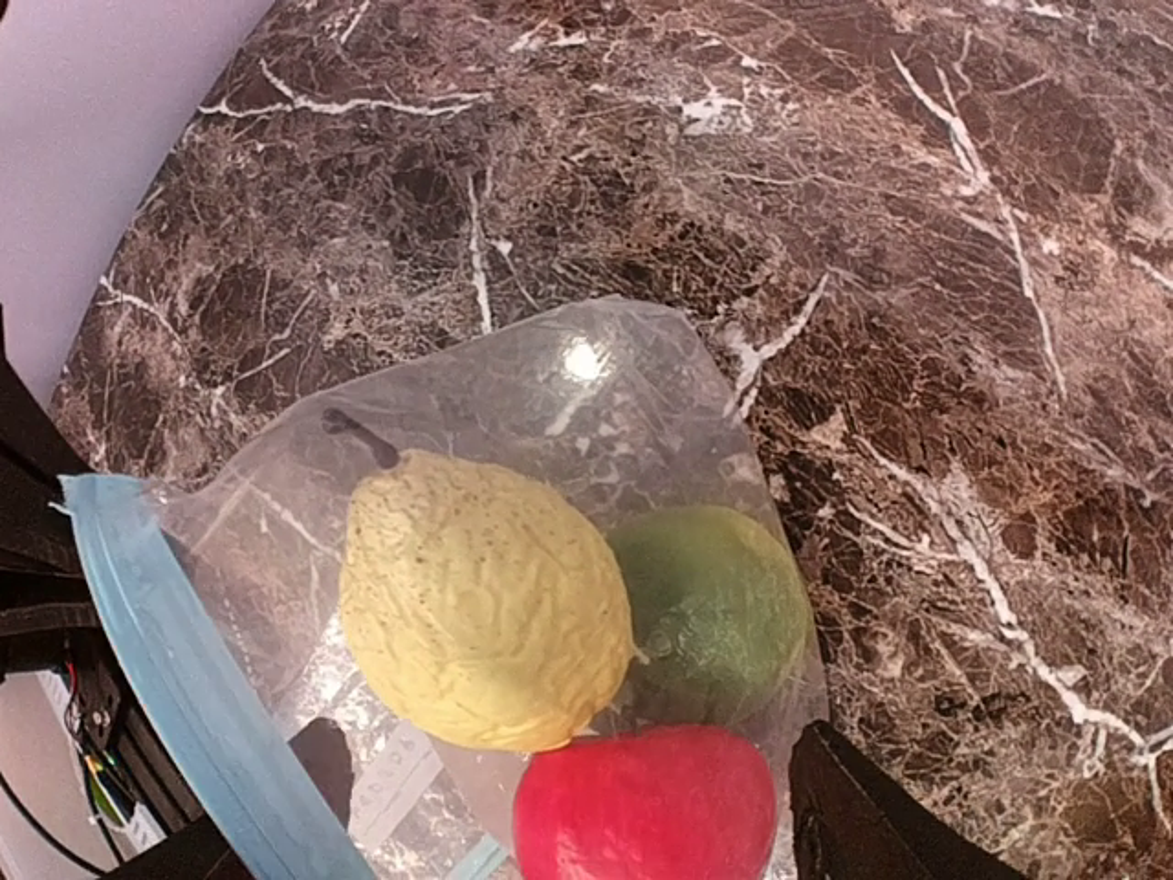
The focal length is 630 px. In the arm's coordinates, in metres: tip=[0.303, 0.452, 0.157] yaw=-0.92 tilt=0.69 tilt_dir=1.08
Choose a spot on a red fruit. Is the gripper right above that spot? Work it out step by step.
Red fruit: pixel (666, 802)
Going straight down, the gripper lands at: (694, 639)
Offset right in the image ≈ 0.007 m, ignoring height (the point only appears left of the landing spot because of the viewpoint)
Offset up in the image ≈ -0.028 m
Image right, in the arm's axes = (cos(yaw), sin(yaw)) = (cos(-0.92), sin(-0.92)) = (0.606, -0.796)
Image up, in the arm's axes = (-sin(yaw), cos(yaw)) = (0.796, 0.606)
Move = offset right × image right + offset up × image up = 0.007 × (0.606, -0.796) + (-0.028) × (0.796, 0.606) = (-0.018, -0.023) m
Goal = tip + move = (0.303, 0.452) + (-0.018, -0.023) = (0.285, 0.429) m
Distance to move = √((-0.018)² + (-0.023)²) = 0.029 m
Lined up (within 0.02 m)? 0.029 ≥ 0.02, so no
